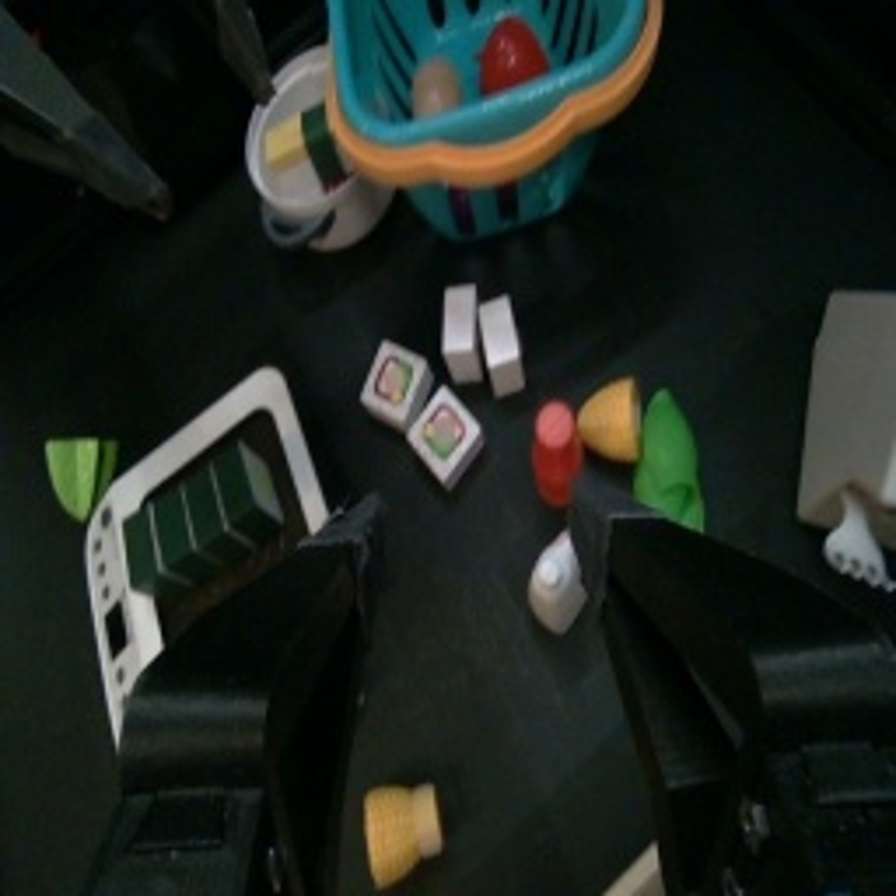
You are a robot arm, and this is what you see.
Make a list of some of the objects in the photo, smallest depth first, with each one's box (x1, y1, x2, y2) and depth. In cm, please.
white toy fork: [822, 490, 896, 592]; 25.4 cm
white toy block: [528, 528, 588, 634]; 29.2 cm
teal plastic basket: [329, 0, 662, 238]; 29.7 cm
red toy bottle: [532, 399, 584, 508]; 30.7 cm
green toy slice: [634, 388, 704, 532]; 33.5 cm
dark green block: [214, 441, 284, 546]; 34.3 cm
dark green block: [186, 466, 252, 567]; 34.4 cm
dark green block: [150, 486, 217, 584]; 34.5 cm
dark green block: [122, 508, 189, 598]; 35.0 cm
white toy block: [480, 294, 525, 399]; 36.0 cm
white toy block: [441, 284, 483, 385]; 37.2 cm
white toy block: [406, 385, 483, 490]; 37.2 cm
white toy block: [360, 340, 434, 434]; 39.2 cm
white toy bucket: [245, 46, 396, 252]; 40.8 cm
red toy vegetable: [480, 18, 550, 94]; 40.9 cm
dark green block: [301, 105, 346, 189]; 41.1 cm
green toy slice: [46, 438, 119, 522]; 43.2 cm

